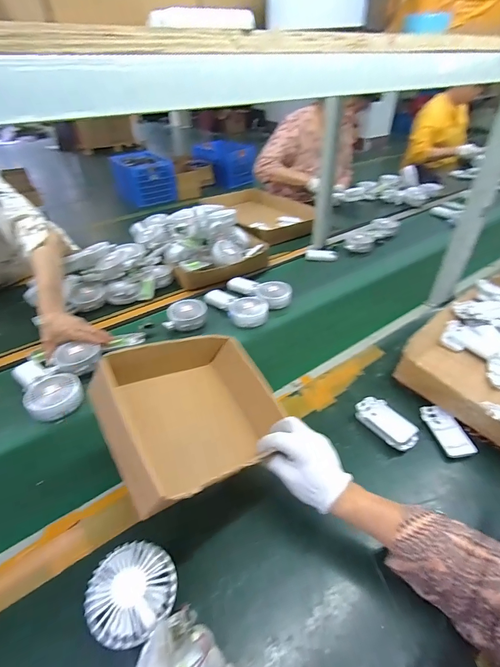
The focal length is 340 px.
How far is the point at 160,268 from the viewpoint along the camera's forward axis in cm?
96.3

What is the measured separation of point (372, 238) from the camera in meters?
1.153

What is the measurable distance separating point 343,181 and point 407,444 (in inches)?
55.49

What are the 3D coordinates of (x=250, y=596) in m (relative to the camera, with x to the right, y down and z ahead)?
(0.001, 0.319, 0.420)

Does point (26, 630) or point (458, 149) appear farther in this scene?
point (458, 149)

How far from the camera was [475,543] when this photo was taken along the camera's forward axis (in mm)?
361

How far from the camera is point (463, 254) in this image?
0.807m

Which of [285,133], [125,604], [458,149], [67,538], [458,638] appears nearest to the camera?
[125,604]

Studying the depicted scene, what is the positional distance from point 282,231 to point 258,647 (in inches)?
41.38

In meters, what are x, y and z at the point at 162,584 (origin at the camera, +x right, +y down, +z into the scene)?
(-0.093, 0.266, 0.365)

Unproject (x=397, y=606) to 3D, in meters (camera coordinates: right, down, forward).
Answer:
(0.171, 0.318, 0.403)

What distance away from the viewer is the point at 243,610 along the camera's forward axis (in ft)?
1.335

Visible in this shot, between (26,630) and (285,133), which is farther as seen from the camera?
(285,133)

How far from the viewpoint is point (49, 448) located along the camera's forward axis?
736 millimetres

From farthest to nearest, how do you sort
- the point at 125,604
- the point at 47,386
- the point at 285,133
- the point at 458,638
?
the point at 285,133 → the point at 47,386 → the point at 458,638 → the point at 125,604

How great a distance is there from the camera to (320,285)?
45.31 inches

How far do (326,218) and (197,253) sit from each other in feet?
1.430

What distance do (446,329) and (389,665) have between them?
24.16 inches

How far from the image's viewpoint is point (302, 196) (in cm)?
156.5

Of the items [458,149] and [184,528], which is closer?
[184,528]

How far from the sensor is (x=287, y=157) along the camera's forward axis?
1496 mm

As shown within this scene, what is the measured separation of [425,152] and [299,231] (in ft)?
4.294

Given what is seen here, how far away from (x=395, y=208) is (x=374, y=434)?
125.2cm
